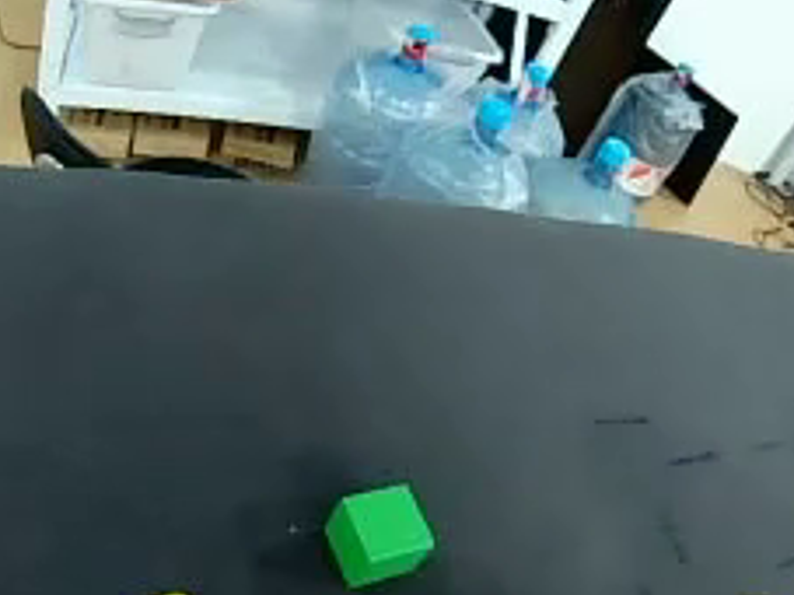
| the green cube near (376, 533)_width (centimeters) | 3.8 |
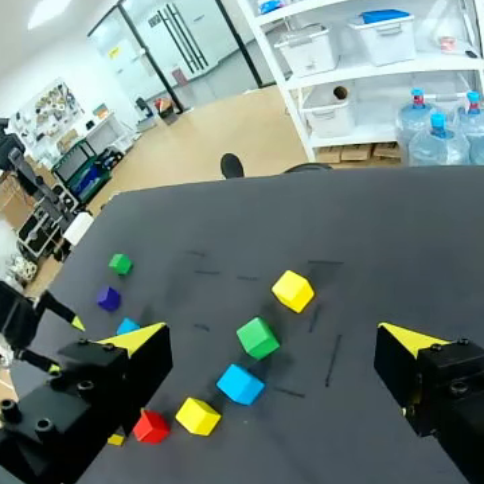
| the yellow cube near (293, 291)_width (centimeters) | 4.2 |
